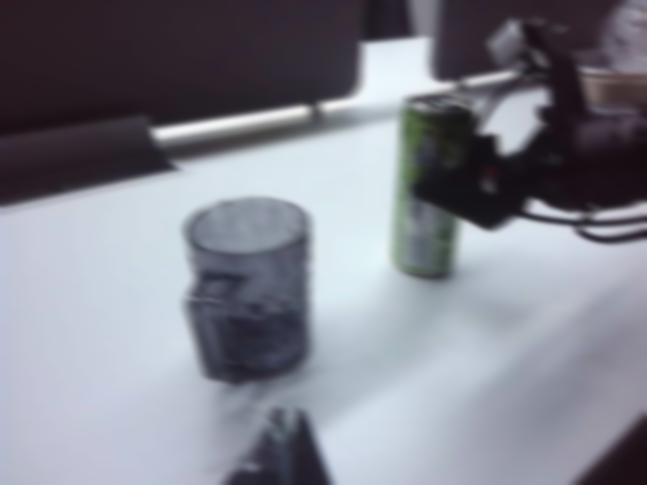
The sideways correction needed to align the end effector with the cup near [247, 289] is 3.9 centimetres left.
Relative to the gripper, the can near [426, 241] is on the right.
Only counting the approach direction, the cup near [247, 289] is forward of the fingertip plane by 14.7 centimetres.
